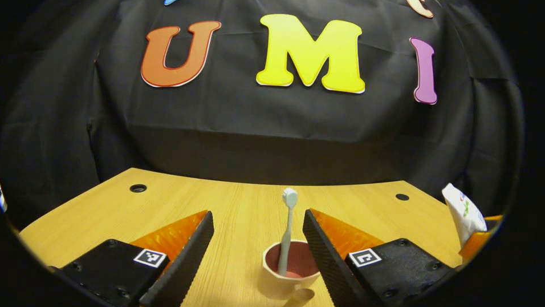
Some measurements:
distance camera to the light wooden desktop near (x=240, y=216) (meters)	0.365
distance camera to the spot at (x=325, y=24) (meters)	0.446
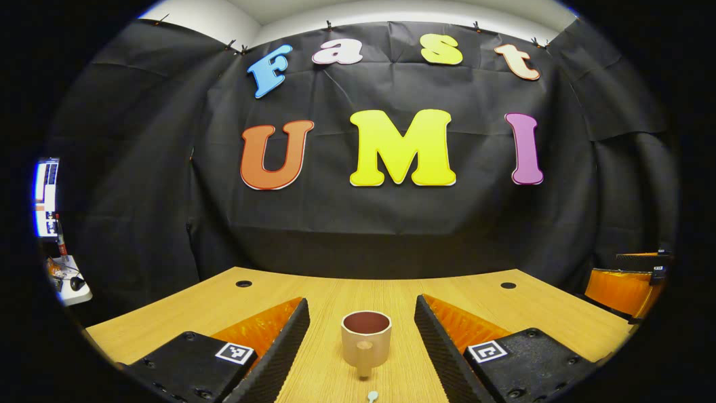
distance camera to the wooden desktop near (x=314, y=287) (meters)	0.564
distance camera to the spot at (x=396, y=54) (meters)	0.695
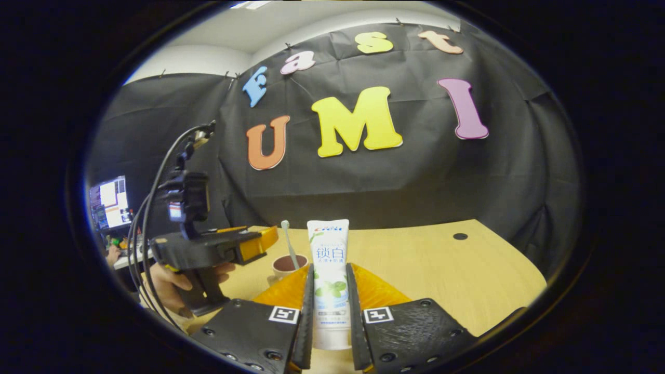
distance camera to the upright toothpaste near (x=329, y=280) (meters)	0.107
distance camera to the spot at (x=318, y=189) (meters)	0.717
